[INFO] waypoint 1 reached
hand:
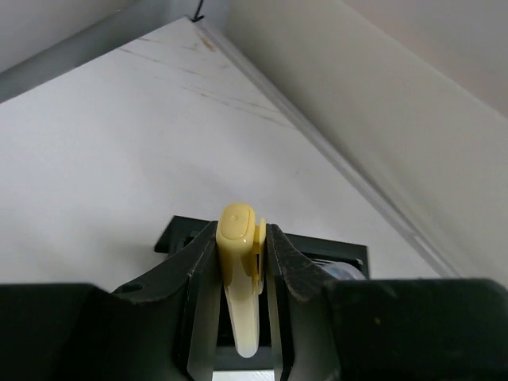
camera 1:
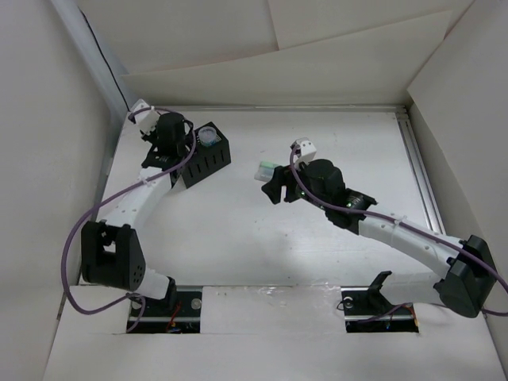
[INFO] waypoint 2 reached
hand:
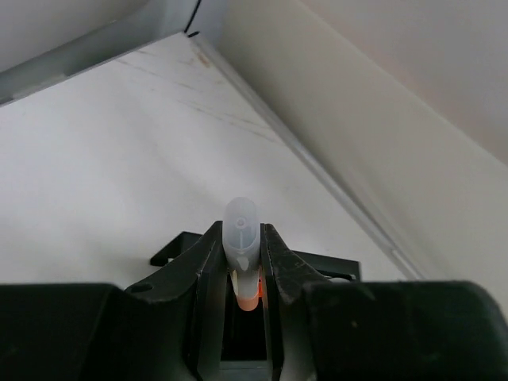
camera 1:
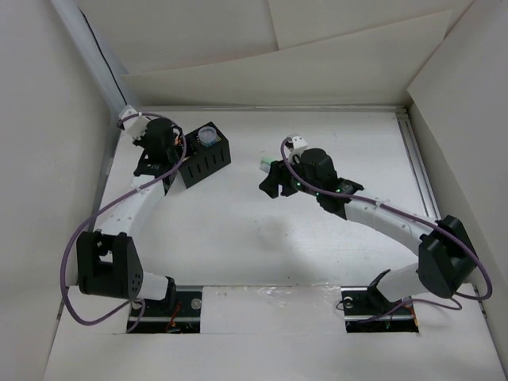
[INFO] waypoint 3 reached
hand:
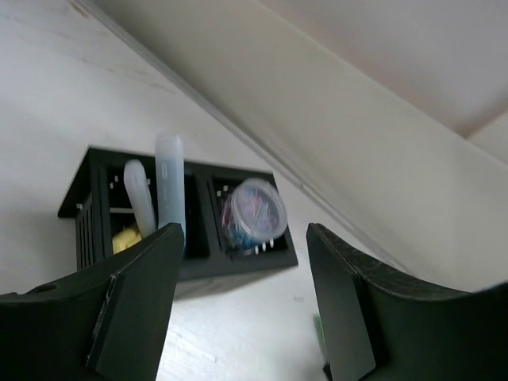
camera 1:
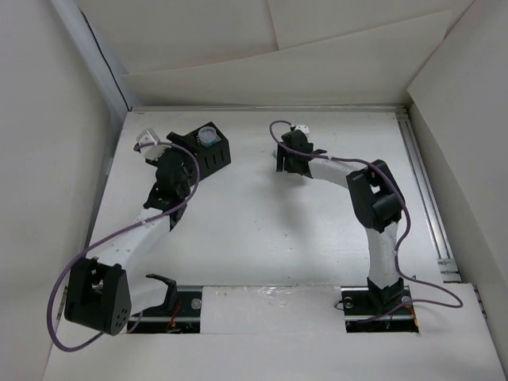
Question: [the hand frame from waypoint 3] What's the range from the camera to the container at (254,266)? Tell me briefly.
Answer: Its depth is about 10.9 inches.

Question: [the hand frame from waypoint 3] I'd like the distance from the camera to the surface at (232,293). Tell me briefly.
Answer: 15.7 inches from the camera.

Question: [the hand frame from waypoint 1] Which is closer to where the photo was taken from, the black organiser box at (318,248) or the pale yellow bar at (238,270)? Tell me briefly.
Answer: It's the pale yellow bar.

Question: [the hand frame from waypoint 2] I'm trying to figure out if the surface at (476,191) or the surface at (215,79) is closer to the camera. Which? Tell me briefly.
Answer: The surface at (476,191) is closest.

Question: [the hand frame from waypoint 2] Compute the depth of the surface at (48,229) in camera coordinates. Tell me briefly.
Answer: Roughly 12.1 inches from the viewpoint.

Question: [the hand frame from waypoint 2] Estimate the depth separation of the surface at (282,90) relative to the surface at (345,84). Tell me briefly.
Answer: About 3.2 inches.

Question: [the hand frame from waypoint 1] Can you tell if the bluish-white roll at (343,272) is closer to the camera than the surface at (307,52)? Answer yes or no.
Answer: Yes

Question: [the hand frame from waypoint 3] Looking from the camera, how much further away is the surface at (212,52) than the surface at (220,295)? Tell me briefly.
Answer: 4.8 inches farther.

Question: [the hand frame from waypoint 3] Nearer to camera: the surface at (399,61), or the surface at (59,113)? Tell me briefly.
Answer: The surface at (59,113), I think.

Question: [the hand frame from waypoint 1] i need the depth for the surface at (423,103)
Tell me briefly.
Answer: That's 15.7 inches.

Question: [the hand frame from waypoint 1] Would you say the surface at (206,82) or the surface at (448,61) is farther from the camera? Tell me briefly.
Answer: The farther one is the surface at (206,82).

